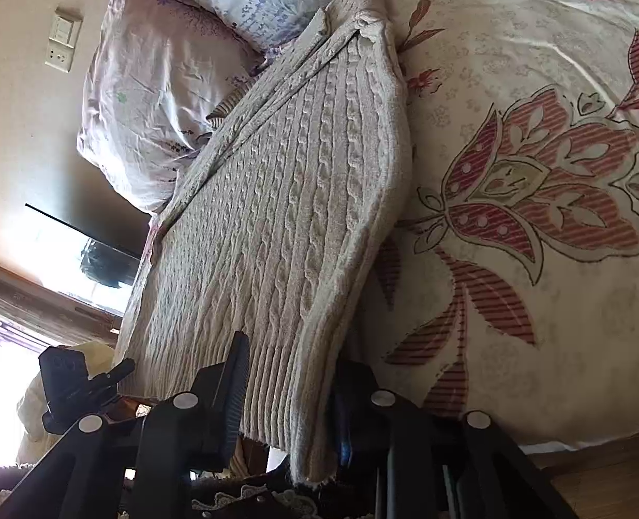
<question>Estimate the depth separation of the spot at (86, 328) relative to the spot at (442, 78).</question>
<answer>around 2366 mm</answer>
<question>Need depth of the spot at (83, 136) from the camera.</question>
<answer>around 576 mm</answer>
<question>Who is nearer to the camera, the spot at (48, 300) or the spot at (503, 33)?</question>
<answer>the spot at (503, 33)</answer>
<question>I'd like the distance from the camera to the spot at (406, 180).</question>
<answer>around 116 mm</answer>
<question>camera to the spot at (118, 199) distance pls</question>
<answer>around 964 mm</answer>
